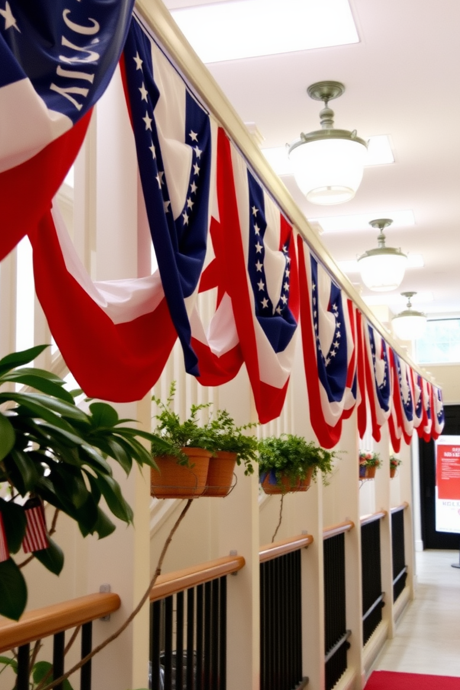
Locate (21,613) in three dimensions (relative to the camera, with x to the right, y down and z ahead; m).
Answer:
(-0.28, 0.35, 1.04)

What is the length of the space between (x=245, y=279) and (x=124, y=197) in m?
0.58

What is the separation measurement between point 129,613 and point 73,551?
1168mm

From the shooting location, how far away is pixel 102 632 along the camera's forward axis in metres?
1.83

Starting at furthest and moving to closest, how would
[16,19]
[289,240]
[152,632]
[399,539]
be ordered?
[399,539], [289,240], [152,632], [16,19]

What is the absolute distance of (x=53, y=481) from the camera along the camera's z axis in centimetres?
115

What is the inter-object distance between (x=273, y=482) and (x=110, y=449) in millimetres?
2695

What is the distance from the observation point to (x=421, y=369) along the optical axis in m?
8.92

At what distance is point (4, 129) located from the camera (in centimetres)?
106

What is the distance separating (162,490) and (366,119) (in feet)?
10.5

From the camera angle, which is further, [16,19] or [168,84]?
[168,84]

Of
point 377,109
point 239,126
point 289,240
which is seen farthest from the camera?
point 377,109

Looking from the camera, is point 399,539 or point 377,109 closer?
point 377,109

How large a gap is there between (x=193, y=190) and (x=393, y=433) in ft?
16.9

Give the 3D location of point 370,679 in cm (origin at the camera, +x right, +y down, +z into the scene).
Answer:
(98, 234, 549)

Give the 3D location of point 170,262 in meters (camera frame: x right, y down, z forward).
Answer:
(-0.13, -0.18, 1.71)

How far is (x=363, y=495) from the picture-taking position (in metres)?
9.71

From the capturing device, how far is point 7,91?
1.05m

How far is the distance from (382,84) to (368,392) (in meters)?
1.85

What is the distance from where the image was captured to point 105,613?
5.74 ft

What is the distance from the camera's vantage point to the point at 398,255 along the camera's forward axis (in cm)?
577

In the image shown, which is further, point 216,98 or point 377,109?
point 377,109

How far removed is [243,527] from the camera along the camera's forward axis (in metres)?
2.95
